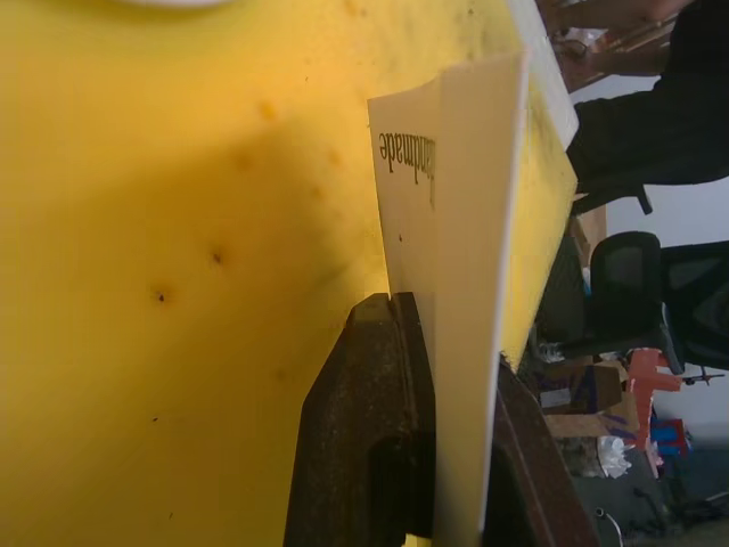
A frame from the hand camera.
Prompt: Checking: how far is the point at 343,181 from my camera right now? (Unit: centimetres) Format: JSON
Response: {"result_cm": 13.8}

Prompt: Checking: how far is the point at 142,48 from my camera right now? (Unit: centimetres) Format: JSON
Response: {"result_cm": 9.5}

Prompt: Checking: how far is the point at 109,246 from my camera right now? (Unit: centimetres) Format: JSON
Response: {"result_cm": 8.1}

Prompt: Checking: how far is the point at 296,207 from my camera right now? (Unit: centimetres) Format: JSON
Response: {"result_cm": 12.0}

Prompt: Checking: how far is the point at 375,350 from my camera right now? (Unit: centimetres) Format: JSON
Response: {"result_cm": 7.1}

Prompt: Checking: how far is the point at 139,474 from my camera right now? (Unit: centimetres) Format: JSON
Response: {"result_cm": 7.6}

Prompt: What's the distance to the point at 174,255 from the camera position? (Unit: centimetres) Format: JSON
Response: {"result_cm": 9.0}

